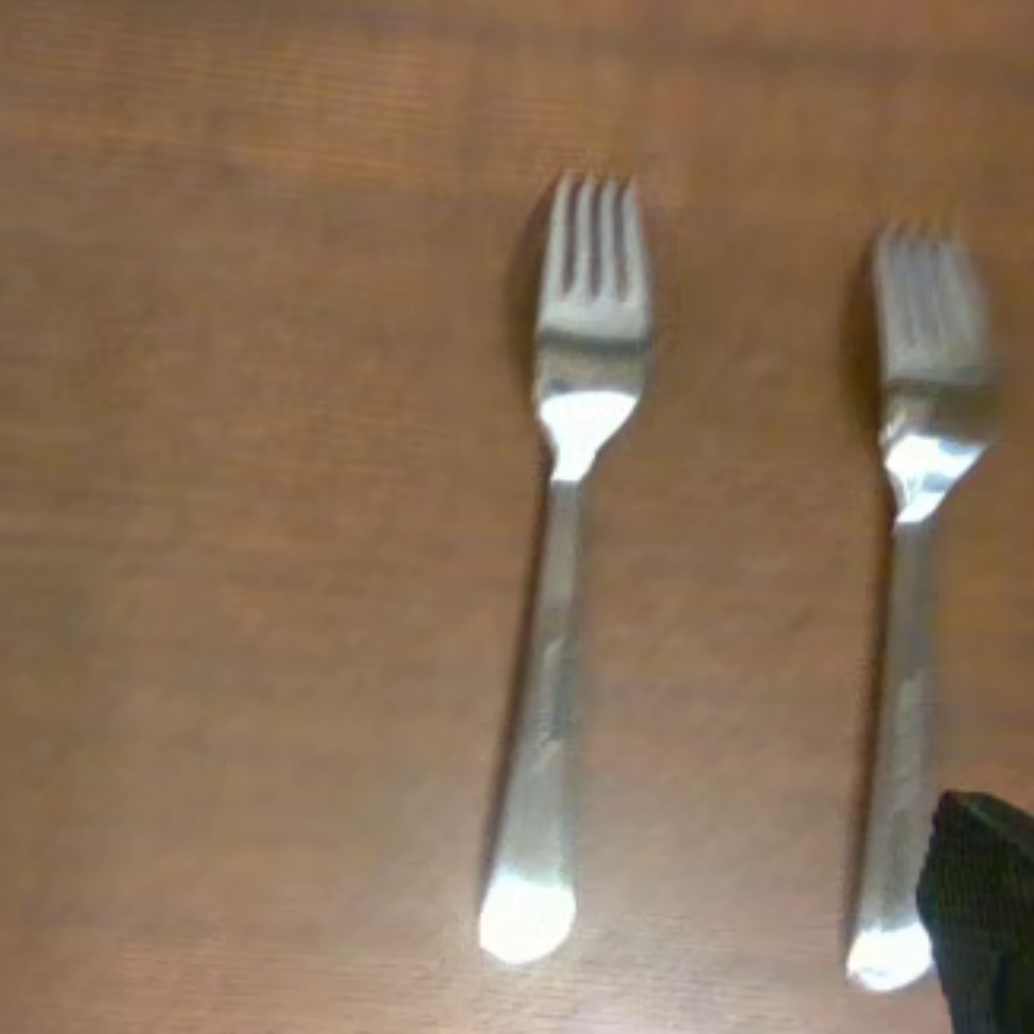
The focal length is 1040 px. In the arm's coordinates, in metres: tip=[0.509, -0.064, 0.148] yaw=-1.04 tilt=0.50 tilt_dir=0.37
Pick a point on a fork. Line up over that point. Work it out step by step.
Fork: at (596, 313)
Where the gripper would land: (367, 652)
Offset right in the picture ≈ 0.054 m
Offset up in the picture ≈ 0.082 m
Picture right, in the arm's axes = (cos(yaw), sin(yaw)) = (cos(-1.04), sin(-1.04)) = (0.506, -0.862)
Picture up, in the arm's axes = (-sin(yaw), cos(yaw)) = (0.862, 0.506)
Move = offset right × picture right + offset up × picture up = 0.054 × (0.506, -0.862) + 0.082 × (0.862, 0.506) = (0.098, -0.005) m
New position = tip + move = (0.509, -0.064) + (0.098, -0.005) = (0.607, -0.069) m
Length of the move = √(0.098² + (-0.005)²) = 0.098 m
Lined up before moving (within 0.02 m)? 0.098 ≥ 0.02, so no
